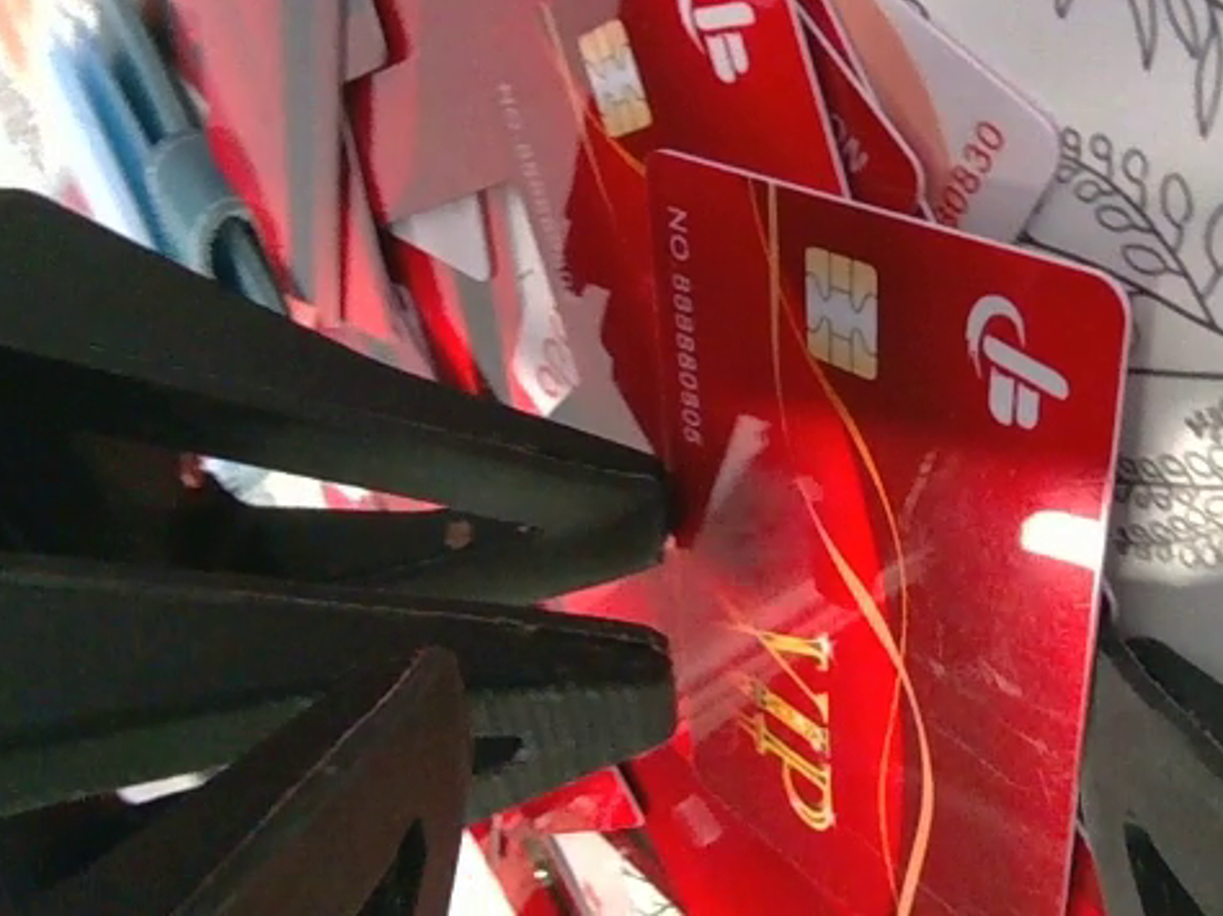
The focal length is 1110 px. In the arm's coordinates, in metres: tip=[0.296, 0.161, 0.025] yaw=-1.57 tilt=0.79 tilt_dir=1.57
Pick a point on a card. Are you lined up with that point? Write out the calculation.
Card: at (894, 354)
Going straight down, the gripper lands at: (898, 620)
Error right in the picture: about -0.002 m
Error up in the picture: about 0.027 m
Picture right, in the arm's axes = (cos(yaw), sin(yaw)) = (cos(-1.57), sin(-1.57)) = (0.001, -1.000)
Picture up, in the arm's axes = (-sin(yaw), cos(yaw)) = (1.000, 0.001)
Move = error right * picture right + error up * picture up = -0.002 * (0.001, -1.000) + 0.027 * (1.000, 0.001) = (0.027, 0.002) m
Goal = tip + move = (0.296, 0.161) + (0.027, 0.002) = (0.323, 0.163) m
Distance to move = sqrt(0.027^2 + 0.002^2) = 0.027 m
Lined up (within 0.02 m)? 0.027 >= 0.02, so no
